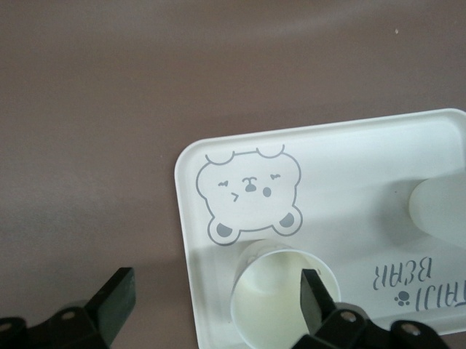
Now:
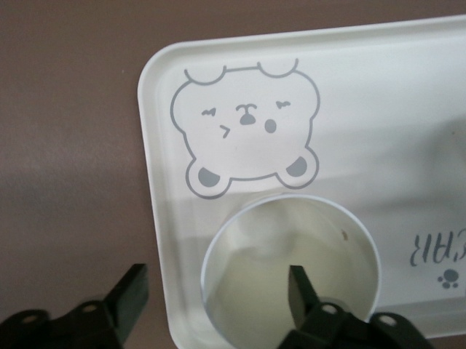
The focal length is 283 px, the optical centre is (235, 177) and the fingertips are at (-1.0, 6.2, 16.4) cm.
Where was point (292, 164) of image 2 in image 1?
[283, 218]
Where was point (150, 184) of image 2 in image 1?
[183, 237]
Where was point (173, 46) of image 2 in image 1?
[198, 142]
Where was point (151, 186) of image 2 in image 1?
[184, 238]
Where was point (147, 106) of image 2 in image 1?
[181, 181]
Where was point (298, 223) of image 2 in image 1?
[291, 266]
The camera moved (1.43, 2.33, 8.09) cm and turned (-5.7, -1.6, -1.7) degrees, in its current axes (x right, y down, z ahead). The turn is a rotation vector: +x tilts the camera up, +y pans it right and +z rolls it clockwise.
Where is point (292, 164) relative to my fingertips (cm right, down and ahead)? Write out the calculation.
Same point in image 1: (283, 218)
Lens distortion: small
Without the rotation = (283, 218) rotated by (5.7, 1.6, 1.7) degrees = (290, 191)
Parallax in y = 191 - 164 = 27 px
Pixels from centre = 191 - 177 = 14 px
Depth = (focal length * move down - pixels from centre * move ahead) / parallax = (283 * 2.33 - 14 * 8.09) / 27 = (659.39 - 113.26) / 27 = 546.13 / 27 = 20.2 cm
Right of the camera = (x - centre x) * depth / focal length = (292 - 235) * 20.2 / 283 = 4.1 cm
Down from the camera = (y - centre y) * depth / focal length = (164 - 177) * 20.2 / 283 = -0.9 cm
Offset = (right, down, depth) - fingertips = (4.1, -0.9, 20.2) - (-1.0, 6.2, 16.4) = (5.1, -7.1, 3.8) cm
Between the fingers? no
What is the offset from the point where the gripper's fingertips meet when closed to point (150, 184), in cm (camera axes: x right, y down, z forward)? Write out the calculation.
Same point in image 1: (183, 237)
Lens distortion: small
Without the rotation = (183, 237) rotated by (5.7, 1.6, 1.7) degrees = (191, 206)
Parallax in x = 191 - 150 = 41 px
Pixels from centre = 191 - 235 = -44 px
Depth = (focal length * move right - pixels from centre * move ahead) / parallax = (283 * 1.43 - (-44) * 8.09) / 41 = (404.69 - (-355.96)) / 41 = 760.65 / 41 = 18.6 cm
Right of the camera = (x - centre x) * depth / focal length = (150 - 235) * 18.6 / 283 = -5.6 cm
Down from the camera = (y - centre y) * depth / focal length = (184 - 177) * 18.6 / 283 = 0.5 cm
Offset = (right, down, depth) - fingertips = (-5.6, 0.5, 18.6) - (-1.0, 6.2, 16.4) = (-4.6, -5.7, 2.2) cm
Between the fingers? no
